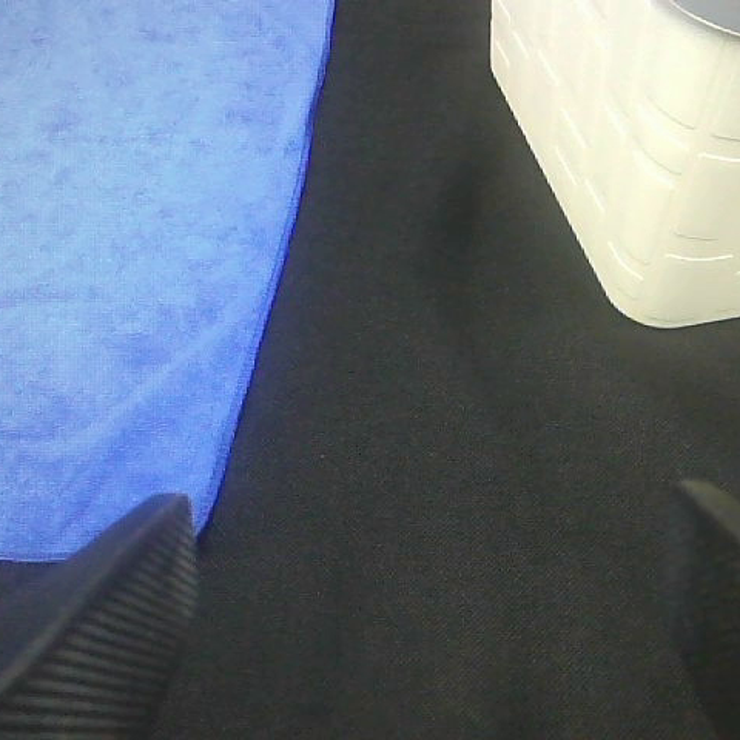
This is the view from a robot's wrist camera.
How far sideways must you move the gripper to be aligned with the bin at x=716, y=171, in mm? It comes to 133 millimeters to the right.
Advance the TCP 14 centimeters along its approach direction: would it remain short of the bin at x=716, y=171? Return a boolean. true
